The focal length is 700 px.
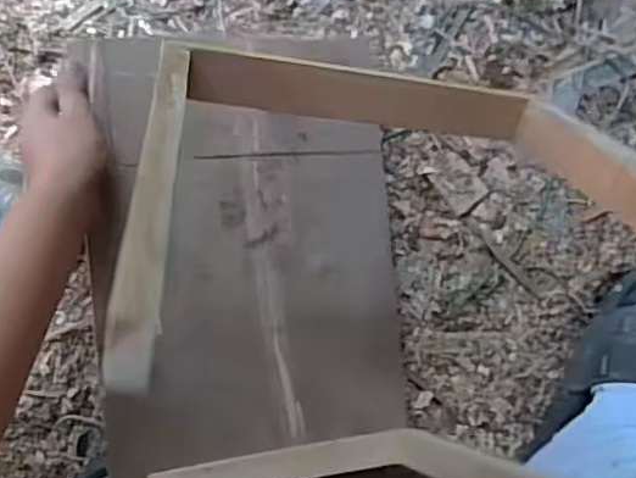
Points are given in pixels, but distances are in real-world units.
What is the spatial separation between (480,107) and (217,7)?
0.365 metres

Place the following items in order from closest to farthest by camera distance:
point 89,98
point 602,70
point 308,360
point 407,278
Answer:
point 89,98 → point 308,360 → point 407,278 → point 602,70

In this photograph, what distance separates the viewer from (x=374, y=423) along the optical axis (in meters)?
0.665

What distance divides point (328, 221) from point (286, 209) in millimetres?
44

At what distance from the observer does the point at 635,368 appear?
0.670 meters

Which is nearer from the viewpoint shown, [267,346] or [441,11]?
[267,346]

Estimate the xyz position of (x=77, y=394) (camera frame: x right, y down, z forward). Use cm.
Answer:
(-23.0, 14.8, 63.9)

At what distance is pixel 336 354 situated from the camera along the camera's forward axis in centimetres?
66.4

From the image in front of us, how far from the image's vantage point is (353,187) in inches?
26.62

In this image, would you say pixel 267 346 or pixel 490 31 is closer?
pixel 267 346

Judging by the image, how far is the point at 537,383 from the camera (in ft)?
2.374

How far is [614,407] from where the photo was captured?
2.151 feet

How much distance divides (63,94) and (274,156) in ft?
0.620

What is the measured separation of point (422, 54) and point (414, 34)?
0.076ft

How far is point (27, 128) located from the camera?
54.8 centimetres

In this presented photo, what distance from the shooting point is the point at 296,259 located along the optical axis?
65.2cm

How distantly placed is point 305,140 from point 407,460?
0.976ft

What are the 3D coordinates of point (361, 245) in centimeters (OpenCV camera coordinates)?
(3.8, 0.8, 67.9)

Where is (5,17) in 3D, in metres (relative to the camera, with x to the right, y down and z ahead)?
(-0.312, -0.221, 0.690)

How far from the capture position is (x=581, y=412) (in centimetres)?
68.7

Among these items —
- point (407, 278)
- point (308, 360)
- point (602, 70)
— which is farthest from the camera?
point (602, 70)

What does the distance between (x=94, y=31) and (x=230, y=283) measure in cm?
30.3

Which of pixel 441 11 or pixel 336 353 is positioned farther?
pixel 441 11
